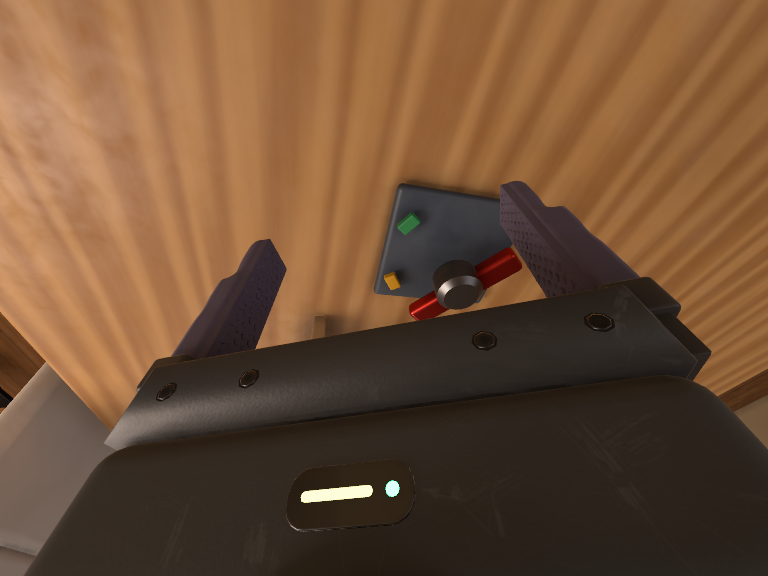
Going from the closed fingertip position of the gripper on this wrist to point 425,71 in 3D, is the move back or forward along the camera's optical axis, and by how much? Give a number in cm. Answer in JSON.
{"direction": "forward", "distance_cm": 9.9}

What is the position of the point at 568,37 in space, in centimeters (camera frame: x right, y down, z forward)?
(14.5, -19.7, 24.1)

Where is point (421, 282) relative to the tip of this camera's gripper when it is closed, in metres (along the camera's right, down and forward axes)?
(0.048, 0.021, 0.237)

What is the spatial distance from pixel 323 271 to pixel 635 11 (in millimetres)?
360

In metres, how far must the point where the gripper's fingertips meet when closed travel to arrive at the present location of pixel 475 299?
0.192

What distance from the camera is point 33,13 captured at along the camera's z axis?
8.33 inches

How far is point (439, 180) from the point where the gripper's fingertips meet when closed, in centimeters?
19.0

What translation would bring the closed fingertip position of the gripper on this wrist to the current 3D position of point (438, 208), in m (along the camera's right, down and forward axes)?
(0.057, -0.055, 0.168)

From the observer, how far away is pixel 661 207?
0.352 meters

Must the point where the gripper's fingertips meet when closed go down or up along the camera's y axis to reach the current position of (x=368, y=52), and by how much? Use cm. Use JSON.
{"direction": "up", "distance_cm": 15.6}

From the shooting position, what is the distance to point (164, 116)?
0.847ft

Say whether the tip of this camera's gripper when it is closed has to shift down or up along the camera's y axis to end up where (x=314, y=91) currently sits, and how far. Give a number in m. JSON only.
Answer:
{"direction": "up", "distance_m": 0.135}

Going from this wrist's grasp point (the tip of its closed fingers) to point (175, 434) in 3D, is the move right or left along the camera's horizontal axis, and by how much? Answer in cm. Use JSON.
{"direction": "left", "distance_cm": 4.1}

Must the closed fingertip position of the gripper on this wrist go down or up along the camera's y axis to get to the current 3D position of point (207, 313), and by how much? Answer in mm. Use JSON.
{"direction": "down", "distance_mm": 38}

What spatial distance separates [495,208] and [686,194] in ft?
0.733

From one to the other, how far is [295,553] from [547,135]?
35.0 centimetres

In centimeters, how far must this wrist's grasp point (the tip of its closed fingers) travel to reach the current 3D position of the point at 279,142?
19.0

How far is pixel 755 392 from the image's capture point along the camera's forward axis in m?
2.519

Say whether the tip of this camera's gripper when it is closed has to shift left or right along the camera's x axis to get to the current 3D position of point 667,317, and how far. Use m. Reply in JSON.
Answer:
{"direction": "right", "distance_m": 0.063}

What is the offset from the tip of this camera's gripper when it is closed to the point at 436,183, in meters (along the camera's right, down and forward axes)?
(0.054, -0.079, 0.164)
